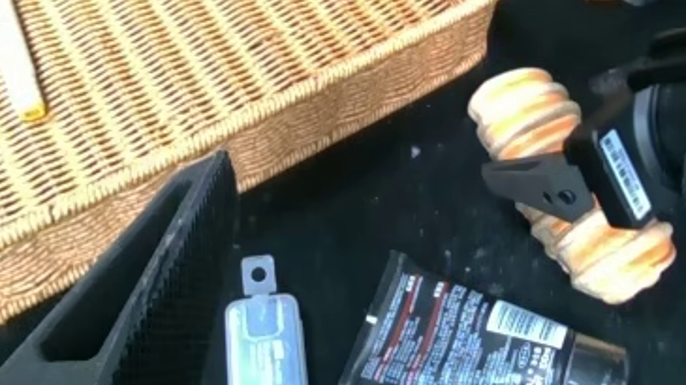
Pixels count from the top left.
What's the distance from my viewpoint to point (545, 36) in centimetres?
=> About 40 centimetres.
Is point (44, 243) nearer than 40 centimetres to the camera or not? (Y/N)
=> Y.
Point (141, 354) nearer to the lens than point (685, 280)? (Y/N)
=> Y.
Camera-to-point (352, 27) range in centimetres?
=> About 39 centimetres.
